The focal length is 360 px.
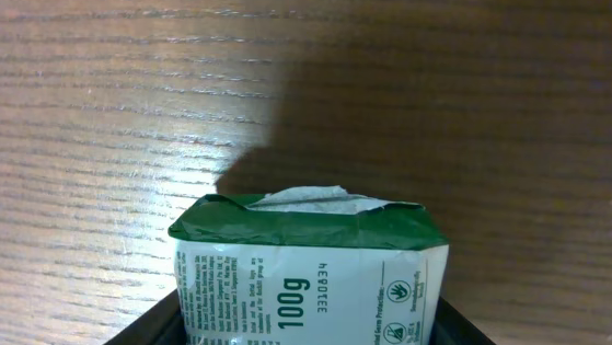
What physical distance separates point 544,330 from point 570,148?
0.050 metres

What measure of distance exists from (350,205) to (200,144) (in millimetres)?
42

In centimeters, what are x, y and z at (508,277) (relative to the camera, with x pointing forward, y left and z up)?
(9.2, -5.3, -2.7)

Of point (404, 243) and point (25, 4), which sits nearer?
point (404, 243)

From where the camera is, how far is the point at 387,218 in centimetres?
7.3

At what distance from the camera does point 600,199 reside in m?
0.084

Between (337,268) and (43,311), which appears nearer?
(337,268)

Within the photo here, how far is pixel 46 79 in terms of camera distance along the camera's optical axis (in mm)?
90

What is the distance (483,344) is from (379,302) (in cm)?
1.8

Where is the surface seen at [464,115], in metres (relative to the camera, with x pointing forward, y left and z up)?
(0.082, -0.036, 0.013)

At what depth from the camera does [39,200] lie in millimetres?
101

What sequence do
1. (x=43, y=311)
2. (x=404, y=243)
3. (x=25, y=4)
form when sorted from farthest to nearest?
(x=43, y=311)
(x=25, y=4)
(x=404, y=243)

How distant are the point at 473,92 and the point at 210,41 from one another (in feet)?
0.201

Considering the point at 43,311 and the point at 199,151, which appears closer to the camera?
the point at 199,151

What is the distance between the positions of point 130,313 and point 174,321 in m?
0.052

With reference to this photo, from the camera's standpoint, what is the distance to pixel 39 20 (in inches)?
3.40

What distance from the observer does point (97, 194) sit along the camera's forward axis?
9.8cm

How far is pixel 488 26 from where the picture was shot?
7.6 centimetres

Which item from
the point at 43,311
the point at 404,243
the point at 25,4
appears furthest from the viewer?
the point at 43,311

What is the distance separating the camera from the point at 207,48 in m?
0.084

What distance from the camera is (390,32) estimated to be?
0.078 m

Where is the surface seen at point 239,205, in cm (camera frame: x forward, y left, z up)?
(7.7, 1.4, -0.7)

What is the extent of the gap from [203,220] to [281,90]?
0.036 m
